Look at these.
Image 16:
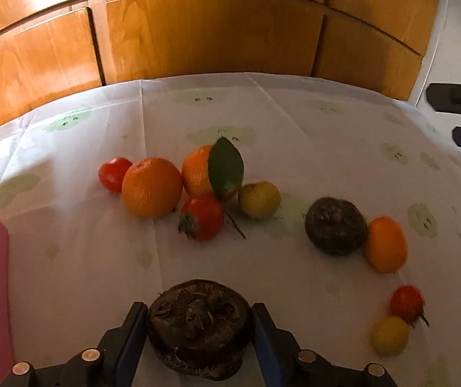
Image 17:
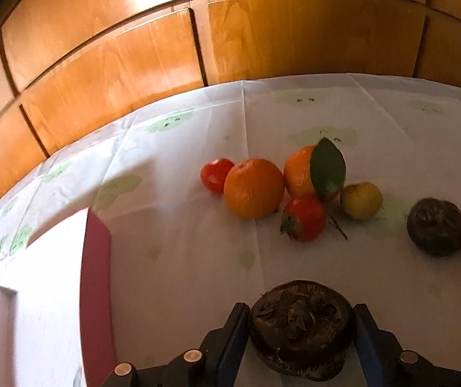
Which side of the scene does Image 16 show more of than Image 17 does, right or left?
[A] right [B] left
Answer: A
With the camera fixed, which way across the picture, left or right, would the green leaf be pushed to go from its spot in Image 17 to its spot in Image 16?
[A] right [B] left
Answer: B
